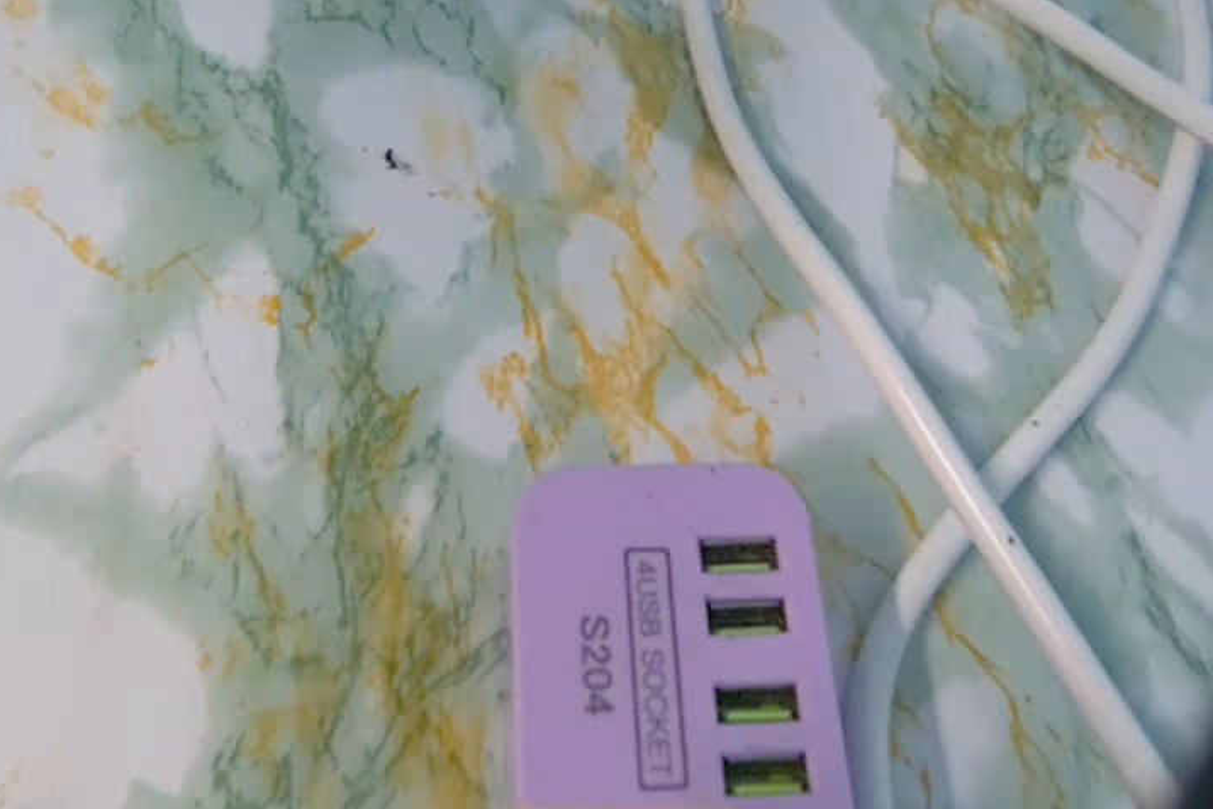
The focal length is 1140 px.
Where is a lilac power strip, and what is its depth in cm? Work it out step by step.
Pixel: (670, 657)
Edge pixels: (513, 704), (835, 699)
Size in pixels = √((835 − 513)² + (704 − 699)²) = 322 px
Physical size ≈ 4.9 cm
Distance from the camera = focal length × physical size ÷ size in pixels = 1140 × 4.9 ÷ 322 = 17.3 cm
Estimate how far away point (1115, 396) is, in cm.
24.6
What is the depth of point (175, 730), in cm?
18.9
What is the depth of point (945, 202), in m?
0.269
